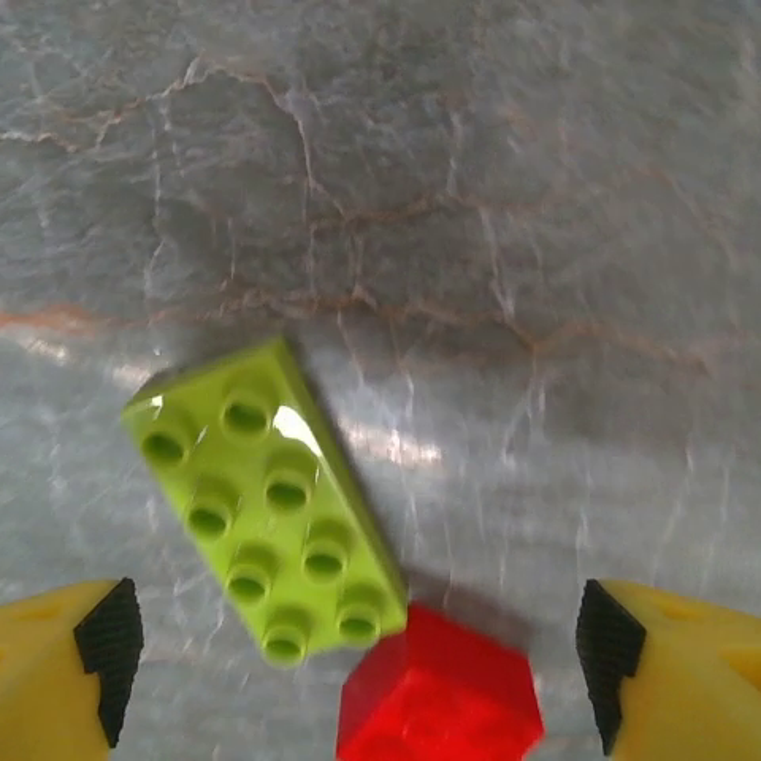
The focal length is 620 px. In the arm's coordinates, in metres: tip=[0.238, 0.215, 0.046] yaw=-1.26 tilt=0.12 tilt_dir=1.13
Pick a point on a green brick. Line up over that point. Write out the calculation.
Green brick: at (233, 436)
Going straight down, the gripper lands at: (370, 506)
Error right in the image ≈ -0.022 m
Error up in the image ≈ 0.019 m
Image right, in the arm's axes = (cos(yaw), sin(yaw)) = (cos(-1.26), sin(-1.26)) = (0.306, -0.952)
Image up, in the arm's axes = (-sin(yaw), cos(yaw)) = (0.952, 0.306)
Move = error right · image right + error up · image up = -0.022 · (0.306, -0.952) + 0.019 · (0.952, 0.306) = (0.011, 0.027) m
New position = tip + move = (0.238, 0.215) + (0.011, 0.027) = (0.249, 0.242) m
Length of the move = √(0.011² + 0.027²) = 0.029 m
Already lined up (within 0.02 m)? 0.029 ≥ 0.02, so no
